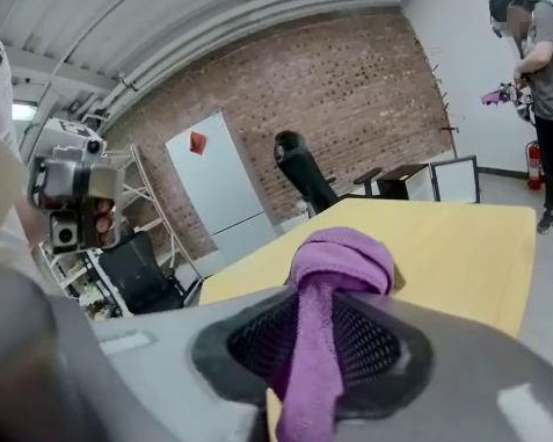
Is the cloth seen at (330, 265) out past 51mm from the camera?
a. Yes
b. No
a
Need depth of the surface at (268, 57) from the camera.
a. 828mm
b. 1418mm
b
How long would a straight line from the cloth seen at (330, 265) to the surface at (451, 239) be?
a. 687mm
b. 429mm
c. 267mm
c
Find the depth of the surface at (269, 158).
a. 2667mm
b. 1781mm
b
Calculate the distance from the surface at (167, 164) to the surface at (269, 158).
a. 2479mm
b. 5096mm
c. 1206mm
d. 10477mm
c
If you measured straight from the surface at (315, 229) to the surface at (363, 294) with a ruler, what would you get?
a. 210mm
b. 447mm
b
